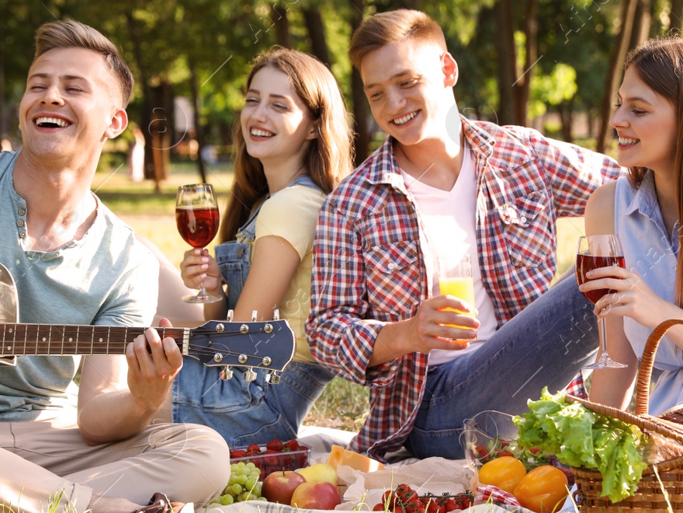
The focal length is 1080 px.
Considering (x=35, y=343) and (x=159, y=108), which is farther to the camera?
(x=159, y=108)

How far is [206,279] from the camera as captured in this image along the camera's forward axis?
4.37 meters

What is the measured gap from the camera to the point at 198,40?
733 inches

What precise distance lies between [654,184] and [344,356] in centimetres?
128

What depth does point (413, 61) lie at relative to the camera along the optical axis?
4204 millimetres

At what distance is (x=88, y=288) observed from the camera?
12.2ft

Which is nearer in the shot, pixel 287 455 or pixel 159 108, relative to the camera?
pixel 287 455

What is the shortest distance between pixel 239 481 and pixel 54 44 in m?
1.73

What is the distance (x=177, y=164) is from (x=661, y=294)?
46.1m

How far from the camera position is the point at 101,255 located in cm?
381

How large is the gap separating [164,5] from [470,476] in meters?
14.3

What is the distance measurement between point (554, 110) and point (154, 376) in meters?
41.7

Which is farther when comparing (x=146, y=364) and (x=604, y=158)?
(x=604, y=158)

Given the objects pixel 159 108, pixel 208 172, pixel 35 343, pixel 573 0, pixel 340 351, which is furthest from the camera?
pixel 208 172

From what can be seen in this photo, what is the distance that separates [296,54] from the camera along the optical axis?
4.75 metres

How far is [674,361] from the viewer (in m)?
3.60

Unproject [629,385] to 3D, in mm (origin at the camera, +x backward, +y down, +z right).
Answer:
(-3734, 444, 995)

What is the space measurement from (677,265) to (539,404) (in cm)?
89

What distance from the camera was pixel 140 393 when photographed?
3.43 meters

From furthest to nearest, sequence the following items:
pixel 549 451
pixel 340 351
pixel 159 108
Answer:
1. pixel 159 108
2. pixel 340 351
3. pixel 549 451

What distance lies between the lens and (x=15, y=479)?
3.15m

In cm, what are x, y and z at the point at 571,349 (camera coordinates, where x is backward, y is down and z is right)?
(-401, 35, 85)

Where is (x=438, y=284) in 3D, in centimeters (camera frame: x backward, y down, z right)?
(-406, 11, 37)
